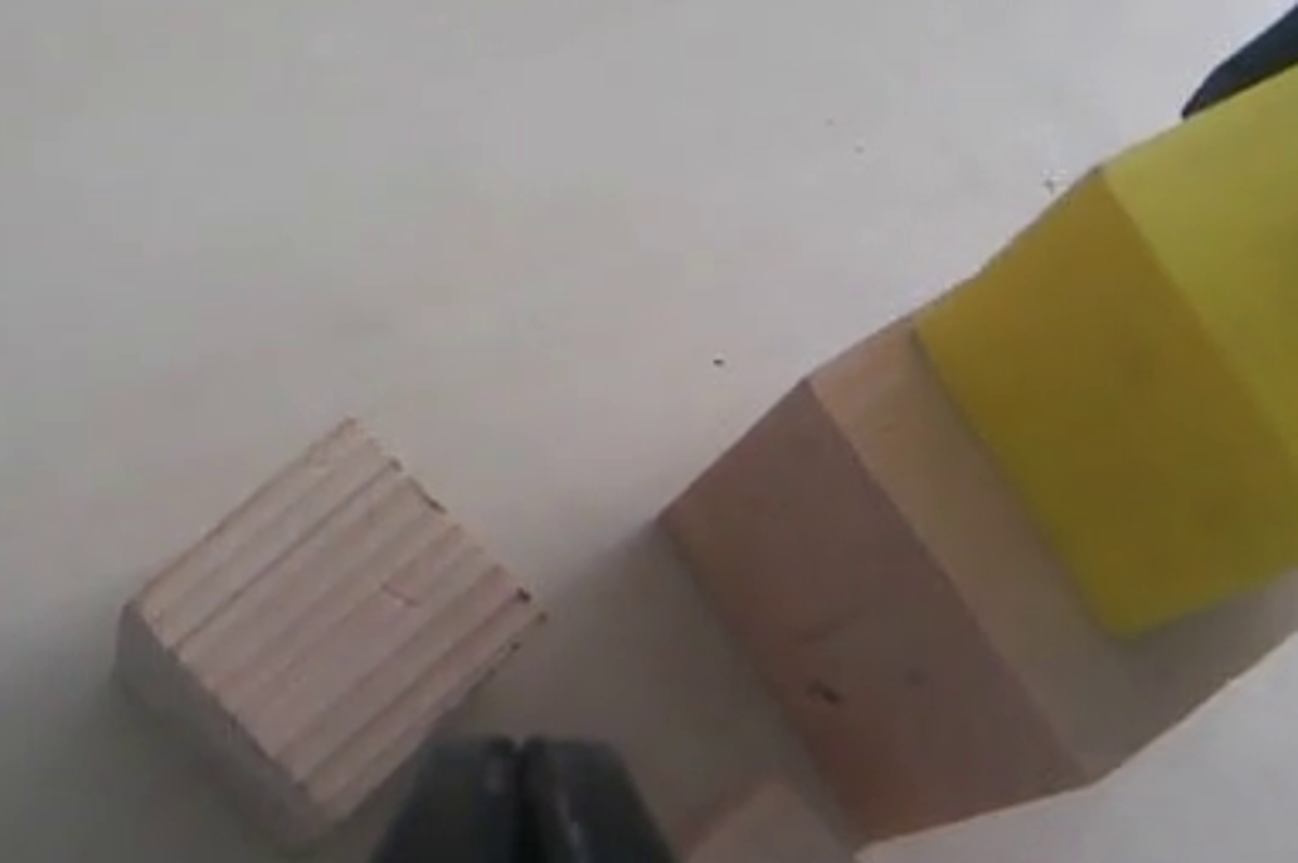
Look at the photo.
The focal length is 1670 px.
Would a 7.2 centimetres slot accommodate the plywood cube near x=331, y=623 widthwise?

yes

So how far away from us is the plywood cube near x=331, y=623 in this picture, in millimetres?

approx. 268 millimetres

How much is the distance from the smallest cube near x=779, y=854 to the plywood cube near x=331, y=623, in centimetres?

approx. 8.7 centimetres

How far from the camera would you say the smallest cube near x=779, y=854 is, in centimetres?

approx. 28.6 centimetres

